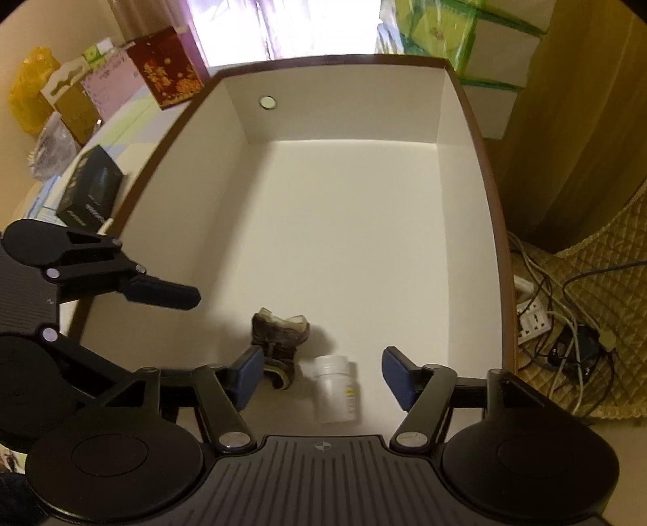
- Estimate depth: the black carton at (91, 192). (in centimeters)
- 31.4cm, roughly.
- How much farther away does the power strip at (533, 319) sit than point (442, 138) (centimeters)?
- 20.5cm farther.
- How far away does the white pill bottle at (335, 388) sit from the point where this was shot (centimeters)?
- Somewhere near 19.8cm.
